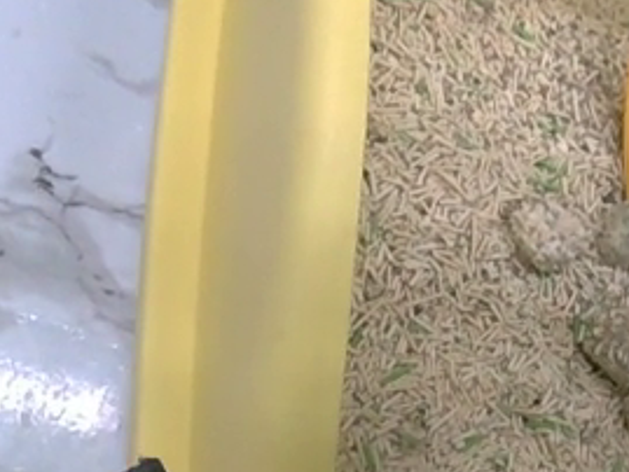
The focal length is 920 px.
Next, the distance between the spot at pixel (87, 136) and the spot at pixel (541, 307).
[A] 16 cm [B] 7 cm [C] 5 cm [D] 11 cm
[A]
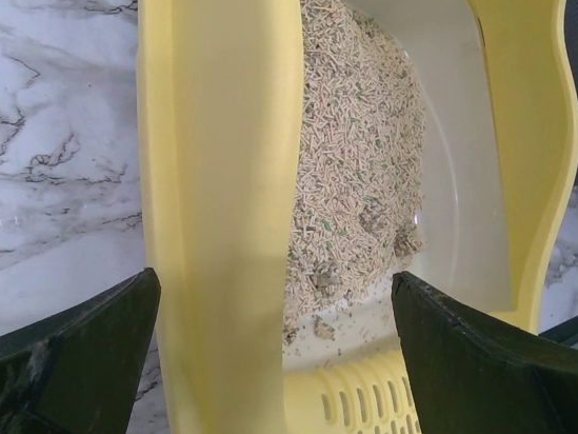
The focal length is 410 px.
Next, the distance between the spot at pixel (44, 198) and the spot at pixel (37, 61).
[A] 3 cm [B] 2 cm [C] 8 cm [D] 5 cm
[C]
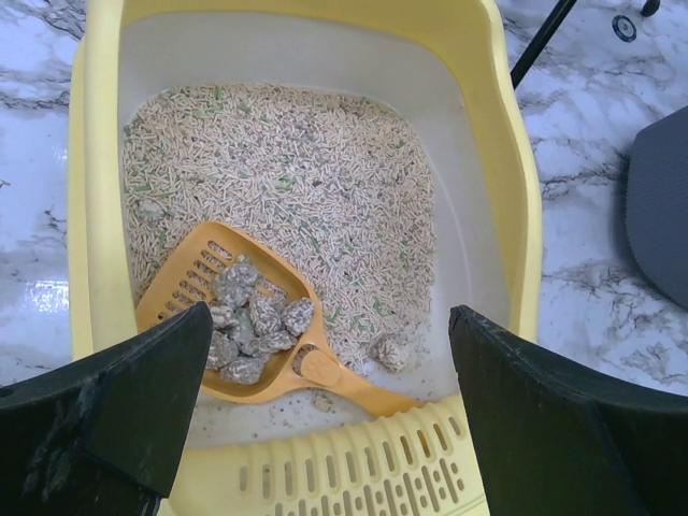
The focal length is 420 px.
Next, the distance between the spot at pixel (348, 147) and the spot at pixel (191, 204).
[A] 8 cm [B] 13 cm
[B]
